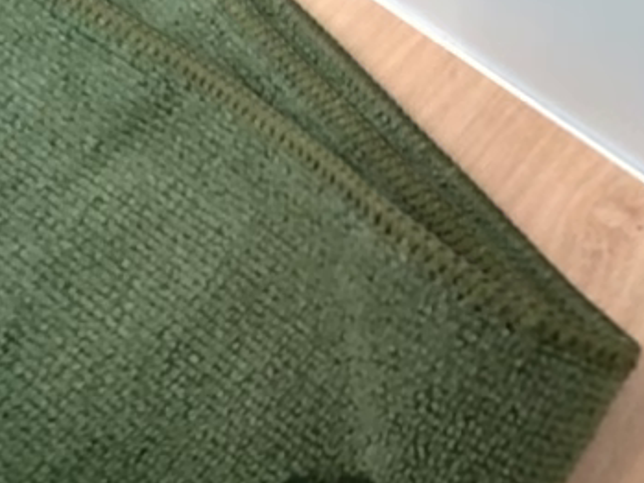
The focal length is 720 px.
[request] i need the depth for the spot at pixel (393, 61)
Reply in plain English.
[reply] The spot at pixel (393, 61) sits 0.157 m from the camera.
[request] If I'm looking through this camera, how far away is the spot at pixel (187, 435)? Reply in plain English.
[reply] The camera is separated from the spot at pixel (187, 435) by 0.119 m.
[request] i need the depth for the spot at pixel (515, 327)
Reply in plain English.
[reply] The spot at pixel (515, 327) lies at roughly 0.110 m from the camera.
